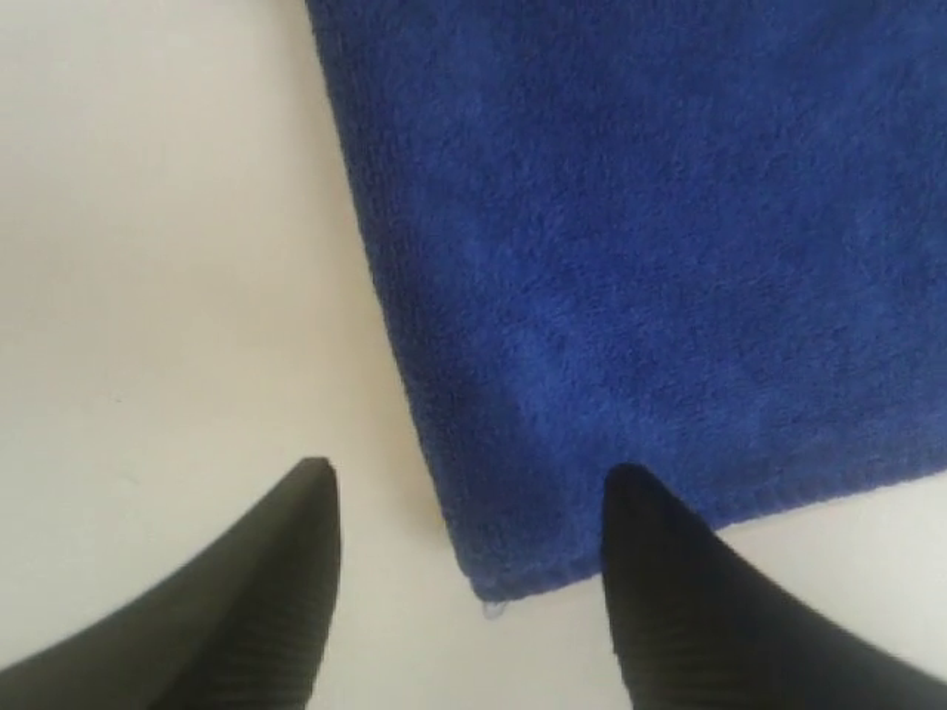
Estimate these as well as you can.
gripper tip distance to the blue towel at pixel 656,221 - 0.073m
